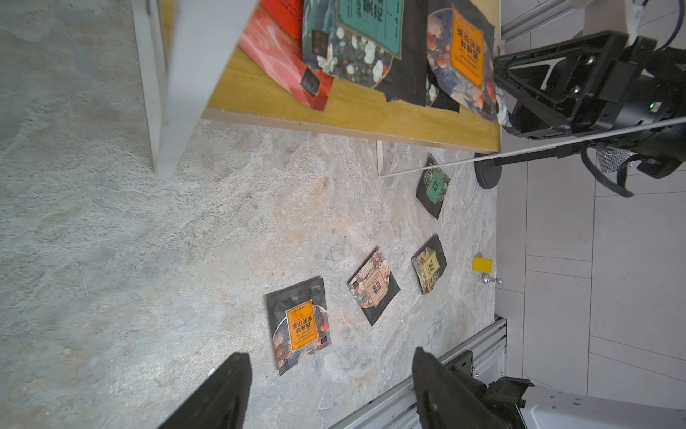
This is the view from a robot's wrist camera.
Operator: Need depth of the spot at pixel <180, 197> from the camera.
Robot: approx. 8.8 in
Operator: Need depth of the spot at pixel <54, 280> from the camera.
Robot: approx. 7.0 in
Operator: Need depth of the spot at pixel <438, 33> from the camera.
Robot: approx. 6.2 in
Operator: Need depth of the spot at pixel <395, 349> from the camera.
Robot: approx. 16.0 in
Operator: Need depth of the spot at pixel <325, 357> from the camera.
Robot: approx. 12.8 in
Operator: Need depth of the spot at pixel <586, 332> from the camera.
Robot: approx. 21.9 in
